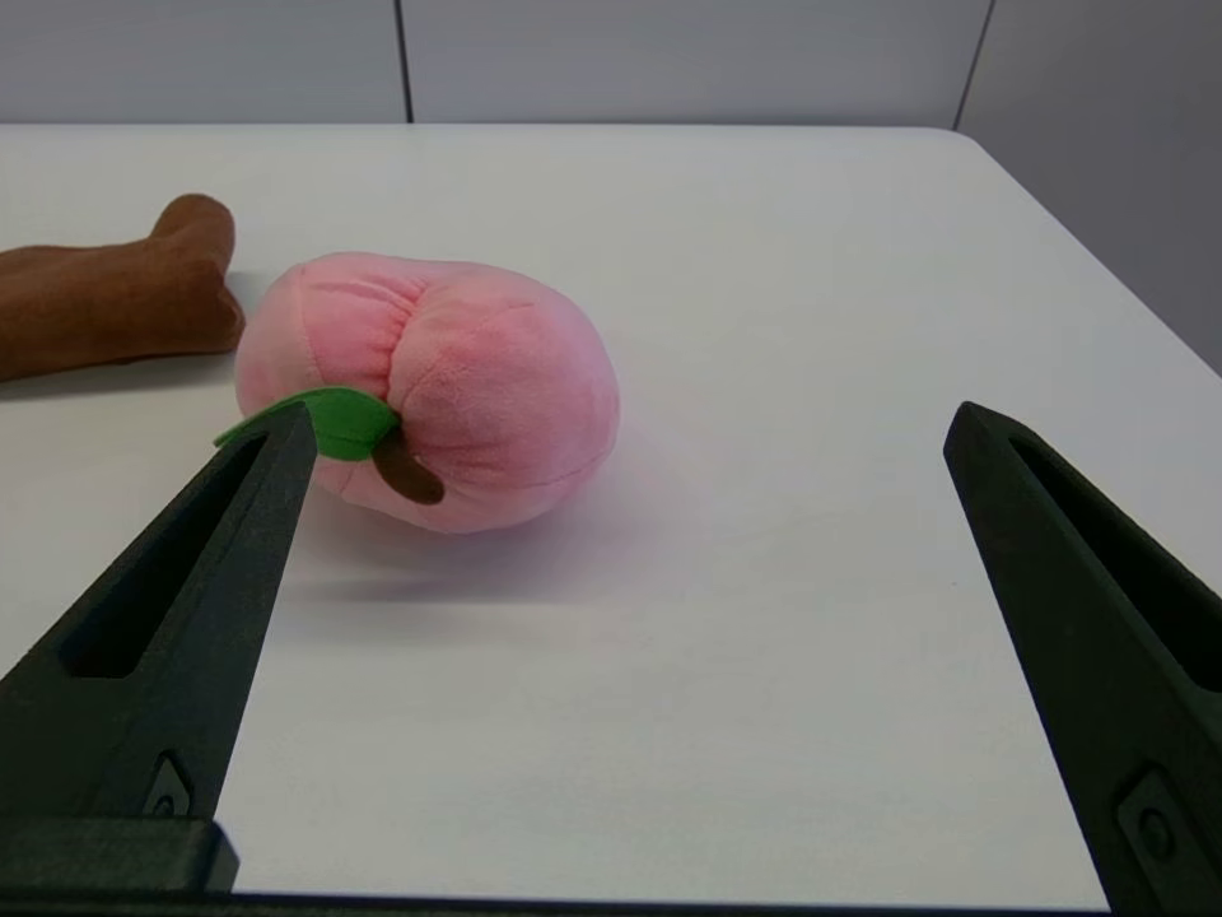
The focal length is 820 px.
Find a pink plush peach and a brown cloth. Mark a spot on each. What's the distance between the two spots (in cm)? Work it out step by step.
Pink plush peach: pixel (444, 335), depth ≈ 21.5 cm
Brown cloth: pixel (37, 310), depth ≈ 32.2 cm
Difference in the image plane ≈ 17.7 cm
Depth difference = 32.2 - 21.5 = 10.7 cm
Total distance = √(difference in the image plane² + depth difference²) = √(17.7² + 10.7²) = 20.7 cm
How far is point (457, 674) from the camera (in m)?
0.23
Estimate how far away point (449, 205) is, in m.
0.48
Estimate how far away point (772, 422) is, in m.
0.32
